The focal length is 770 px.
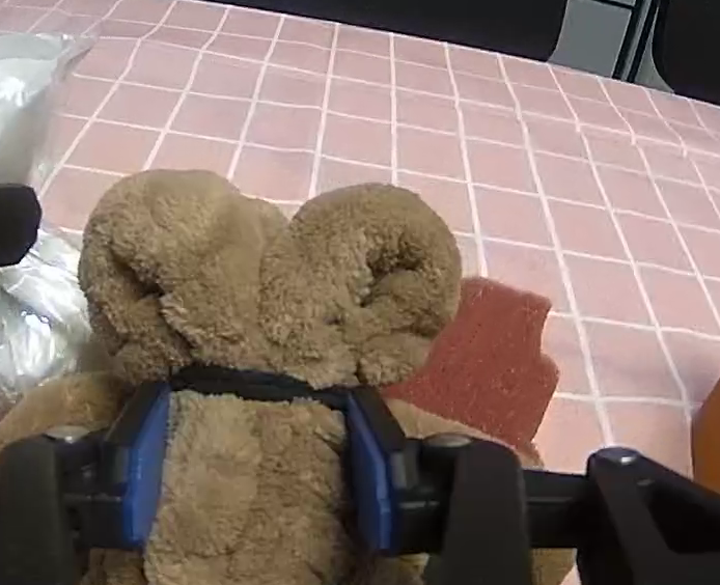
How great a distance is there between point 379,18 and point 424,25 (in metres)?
0.04

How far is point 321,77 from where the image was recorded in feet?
1.49

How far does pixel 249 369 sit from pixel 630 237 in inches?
11.40

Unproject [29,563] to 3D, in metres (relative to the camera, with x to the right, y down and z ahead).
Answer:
(-0.030, 0.026, 0.066)

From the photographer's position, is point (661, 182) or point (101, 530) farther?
point (661, 182)

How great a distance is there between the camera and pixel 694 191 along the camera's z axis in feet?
1.41

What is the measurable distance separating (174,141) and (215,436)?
270 millimetres

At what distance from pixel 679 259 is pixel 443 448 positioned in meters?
0.31

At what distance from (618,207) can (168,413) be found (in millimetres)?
324

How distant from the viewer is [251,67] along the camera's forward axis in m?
0.45

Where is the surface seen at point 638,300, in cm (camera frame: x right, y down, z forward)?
(12.6, 0.5, 33.7)

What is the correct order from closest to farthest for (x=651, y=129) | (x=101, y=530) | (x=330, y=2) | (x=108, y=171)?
(x=101, y=530), (x=108, y=171), (x=651, y=129), (x=330, y=2)

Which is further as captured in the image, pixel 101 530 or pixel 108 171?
pixel 108 171

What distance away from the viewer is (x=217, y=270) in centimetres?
13.8

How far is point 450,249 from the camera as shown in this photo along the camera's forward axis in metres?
0.15

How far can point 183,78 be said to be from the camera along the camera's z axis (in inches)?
16.76

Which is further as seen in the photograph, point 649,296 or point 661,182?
point 661,182

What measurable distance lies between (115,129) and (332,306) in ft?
0.89

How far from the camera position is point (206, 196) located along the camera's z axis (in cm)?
14.4

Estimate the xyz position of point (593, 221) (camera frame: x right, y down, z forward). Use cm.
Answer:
(11.9, -3.4, 38.2)

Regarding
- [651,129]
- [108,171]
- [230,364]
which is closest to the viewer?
[230,364]

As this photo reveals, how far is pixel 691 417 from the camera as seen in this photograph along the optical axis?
0.28 meters

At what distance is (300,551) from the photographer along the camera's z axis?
120 millimetres
